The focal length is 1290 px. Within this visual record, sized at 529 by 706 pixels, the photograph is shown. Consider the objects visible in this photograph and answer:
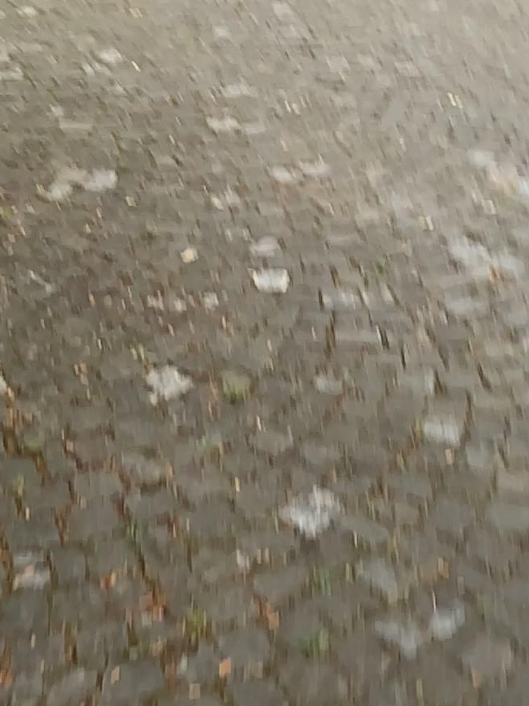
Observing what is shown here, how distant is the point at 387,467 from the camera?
2.73 metres

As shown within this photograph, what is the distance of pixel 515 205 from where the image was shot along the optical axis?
151 inches

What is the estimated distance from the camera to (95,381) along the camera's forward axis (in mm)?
2945

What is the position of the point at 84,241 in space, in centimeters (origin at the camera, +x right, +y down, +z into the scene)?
(-49, -30, 350)

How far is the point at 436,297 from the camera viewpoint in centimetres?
334

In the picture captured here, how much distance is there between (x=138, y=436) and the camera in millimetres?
2782

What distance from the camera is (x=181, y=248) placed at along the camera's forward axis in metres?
3.50

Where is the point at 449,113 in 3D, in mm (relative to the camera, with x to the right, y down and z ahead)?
(650, -837, 4489)

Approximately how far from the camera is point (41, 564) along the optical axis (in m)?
2.44

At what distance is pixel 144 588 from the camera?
2.40m

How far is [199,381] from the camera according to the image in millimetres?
2965
